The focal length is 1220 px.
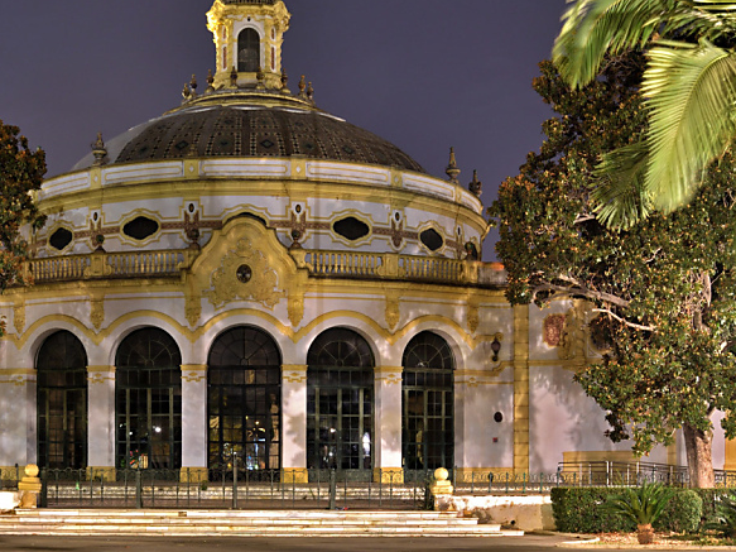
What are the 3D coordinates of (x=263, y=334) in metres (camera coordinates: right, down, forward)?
(-3.33, 1.85, 38.85)

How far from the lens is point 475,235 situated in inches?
1929

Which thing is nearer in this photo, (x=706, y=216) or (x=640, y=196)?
(x=640, y=196)

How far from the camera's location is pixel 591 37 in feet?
47.9

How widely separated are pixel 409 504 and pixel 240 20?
26330mm

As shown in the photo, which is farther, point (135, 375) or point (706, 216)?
point (135, 375)

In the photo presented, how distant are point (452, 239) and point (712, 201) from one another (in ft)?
58.8

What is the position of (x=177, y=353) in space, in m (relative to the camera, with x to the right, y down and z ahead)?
(-6.09, 2.47, 38.86)

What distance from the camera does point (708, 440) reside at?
3216cm

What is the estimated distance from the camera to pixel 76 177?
143 ft

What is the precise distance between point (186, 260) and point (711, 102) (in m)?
26.2

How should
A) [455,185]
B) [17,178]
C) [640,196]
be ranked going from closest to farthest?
[640,196] < [17,178] < [455,185]

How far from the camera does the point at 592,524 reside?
27307mm

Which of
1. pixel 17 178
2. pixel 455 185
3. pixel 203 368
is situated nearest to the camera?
pixel 17 178

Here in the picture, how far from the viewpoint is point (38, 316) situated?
1573 inches

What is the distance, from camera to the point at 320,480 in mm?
34829

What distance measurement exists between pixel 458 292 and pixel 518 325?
237 centimetres

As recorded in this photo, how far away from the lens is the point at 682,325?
95.7 ft

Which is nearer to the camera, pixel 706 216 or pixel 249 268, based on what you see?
pixel 706 216

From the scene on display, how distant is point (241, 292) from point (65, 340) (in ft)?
22.0

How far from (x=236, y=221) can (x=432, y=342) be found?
26.0 ft

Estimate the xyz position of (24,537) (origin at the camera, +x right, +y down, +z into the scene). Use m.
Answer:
(-7.39, 5.63, 26.03)

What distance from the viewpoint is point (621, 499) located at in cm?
2546
